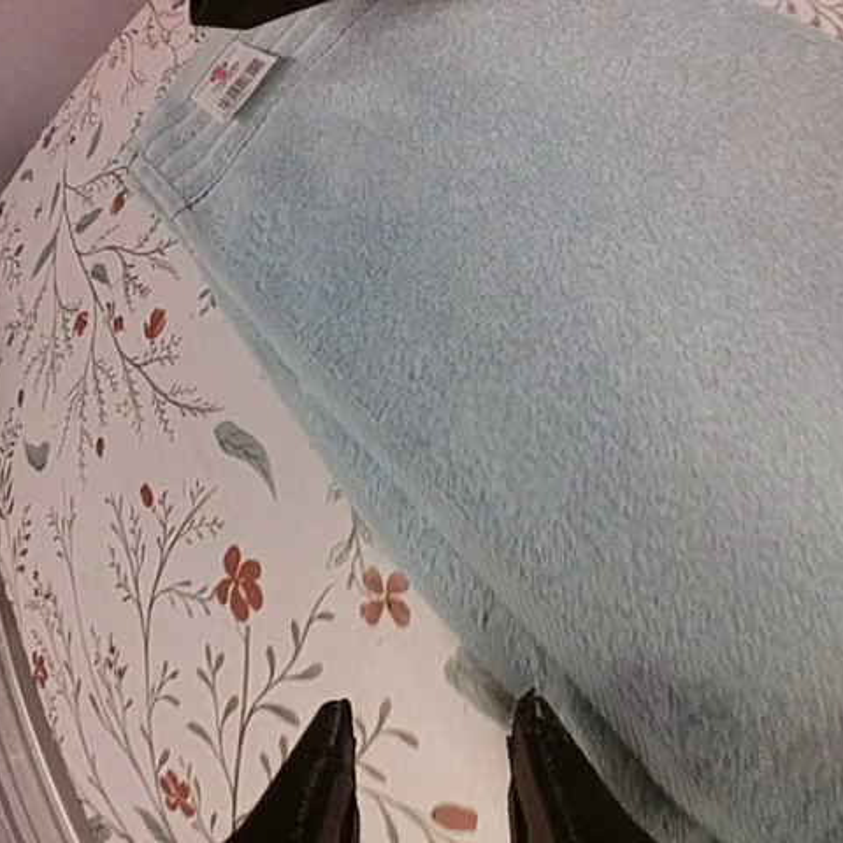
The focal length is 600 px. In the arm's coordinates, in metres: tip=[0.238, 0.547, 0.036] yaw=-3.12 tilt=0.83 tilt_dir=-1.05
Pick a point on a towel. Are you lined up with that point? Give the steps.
Towel: at (603, 281)
Where the gripper would land if it went straight down: (491, 695)
Error right in the picture ≈ 0.032 m
Error up in the picture ≈ 0.083 m
Picture right, in the arm's axes = (cos(yaw), sin(yaw)) = (cos(-3.12), sin(-3.12)) = (-1.000, -0.022)
Picture up, in the arm's axes = (-sin(yaw), cos(yaw)) = (0.022, -1.000)
Move = error right × picture right + error up × picture up = 0.032 × (-1.000, -0.022) + 0.083 × (0.022, -1.000) = (-0.030, -0.084) m
Goal = tip + move = (0.238, 0.547) + (-0.030, -0.084) = (0.208, 0.463) m
Length of the move = √((-0.030)² + (-0.084)²) = 0.089 m
Lined up (within 0.02 m)? 0.089 ≥ 0.02, so no
